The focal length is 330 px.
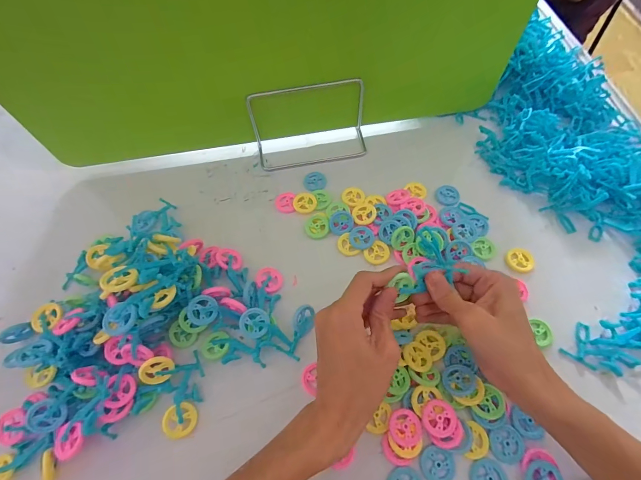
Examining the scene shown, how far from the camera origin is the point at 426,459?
0.291 m

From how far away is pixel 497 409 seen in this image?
0.297 m

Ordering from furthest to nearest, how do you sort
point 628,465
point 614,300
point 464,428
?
1. point 614,300
2. point 464,428
3. point 628,465

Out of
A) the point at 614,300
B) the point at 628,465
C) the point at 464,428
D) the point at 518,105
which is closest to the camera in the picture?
the point at 628,465

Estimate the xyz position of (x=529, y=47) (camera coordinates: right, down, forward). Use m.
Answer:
(0.289, -0.267, 0.456)

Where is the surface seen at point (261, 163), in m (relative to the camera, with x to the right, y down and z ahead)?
(-0.083, -0.107, 0.464)

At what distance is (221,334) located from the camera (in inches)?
13.65

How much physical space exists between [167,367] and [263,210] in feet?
0.684

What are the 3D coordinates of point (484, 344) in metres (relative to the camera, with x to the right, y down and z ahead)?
(0.128, 0.082, 0.257)

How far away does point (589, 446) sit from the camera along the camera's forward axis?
0.242 metres

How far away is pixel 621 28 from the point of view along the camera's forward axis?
132.8 cm

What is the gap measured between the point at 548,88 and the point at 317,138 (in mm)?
331

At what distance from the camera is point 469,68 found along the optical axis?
546 millimetres

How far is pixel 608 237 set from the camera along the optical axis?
38.9cm

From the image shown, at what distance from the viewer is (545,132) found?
0.427 m

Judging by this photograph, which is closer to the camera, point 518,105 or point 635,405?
point 635,405

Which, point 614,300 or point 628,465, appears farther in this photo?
point 614,300

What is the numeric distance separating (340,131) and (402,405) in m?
0.373

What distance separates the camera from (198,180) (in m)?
0.448

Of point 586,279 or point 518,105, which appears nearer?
point 586,279

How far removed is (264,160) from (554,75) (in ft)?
1.372

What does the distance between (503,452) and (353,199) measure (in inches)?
11.80

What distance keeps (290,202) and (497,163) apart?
279 millimetres
